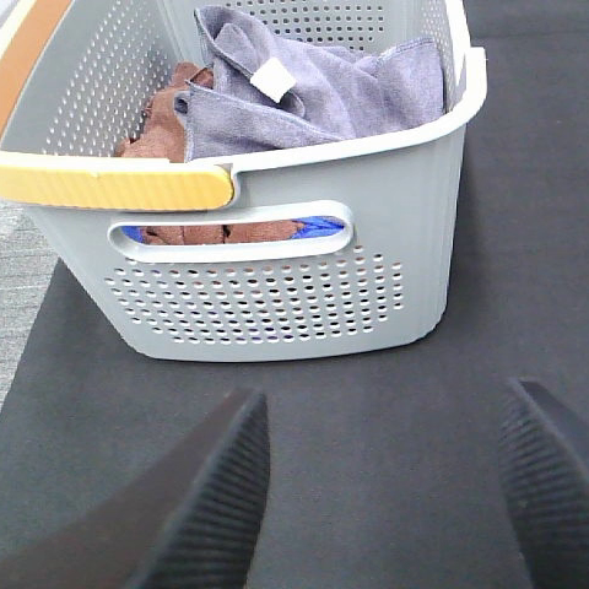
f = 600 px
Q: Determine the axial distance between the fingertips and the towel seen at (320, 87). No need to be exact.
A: 39 cm
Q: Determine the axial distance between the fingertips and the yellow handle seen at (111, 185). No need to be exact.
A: 16 cm
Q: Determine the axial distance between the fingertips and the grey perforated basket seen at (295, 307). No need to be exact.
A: 22 cm
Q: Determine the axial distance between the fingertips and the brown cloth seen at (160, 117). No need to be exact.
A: 40 cm
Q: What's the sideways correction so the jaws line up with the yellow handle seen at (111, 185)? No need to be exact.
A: 11 cm to the left
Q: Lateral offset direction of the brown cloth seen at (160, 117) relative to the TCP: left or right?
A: left
